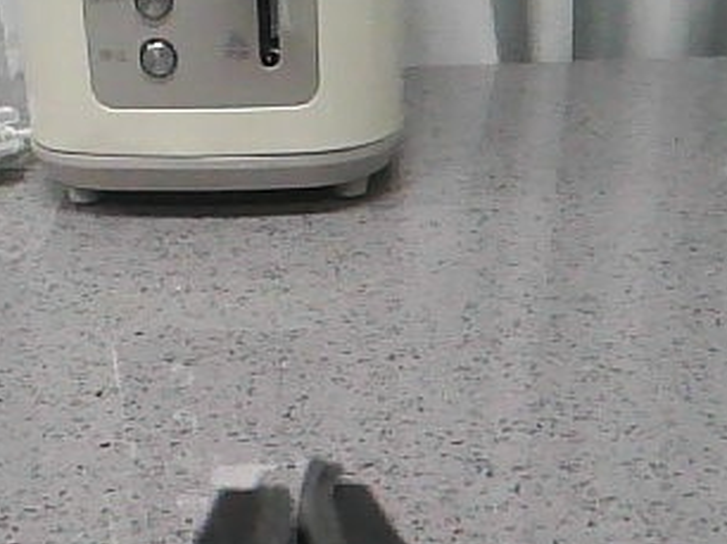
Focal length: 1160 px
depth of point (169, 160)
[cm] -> ~43.0 centimetres
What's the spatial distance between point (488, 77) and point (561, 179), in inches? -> ~7.2 inches
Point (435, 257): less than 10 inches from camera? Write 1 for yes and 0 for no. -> 0
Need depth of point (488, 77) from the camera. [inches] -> ~25.7 inches
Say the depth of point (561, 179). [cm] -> ~48.4 centimetres
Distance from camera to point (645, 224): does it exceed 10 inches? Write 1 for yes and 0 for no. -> 1
